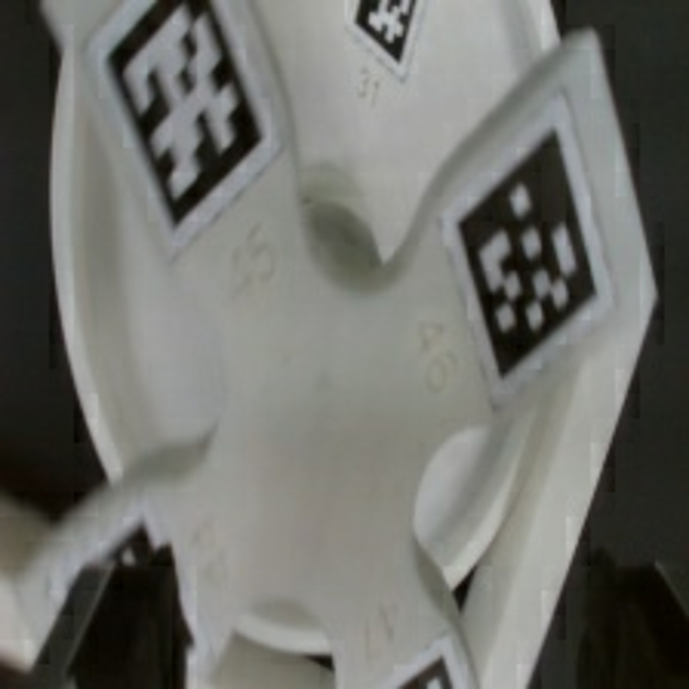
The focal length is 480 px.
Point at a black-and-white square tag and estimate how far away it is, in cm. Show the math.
Location: (176, 78)
Opposite edges: (128, 136), (256, 76)
Apparent size = √((256 - 128)² + (136 - 76)²) = 141 px
Real size ≈ 2.3 cm
Depth = focal length × real size / apparent size = 480 × 2.3 / 141 = 7.8 cm
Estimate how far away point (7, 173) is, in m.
0.194
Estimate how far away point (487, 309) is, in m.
0.092
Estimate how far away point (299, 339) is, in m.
0.092
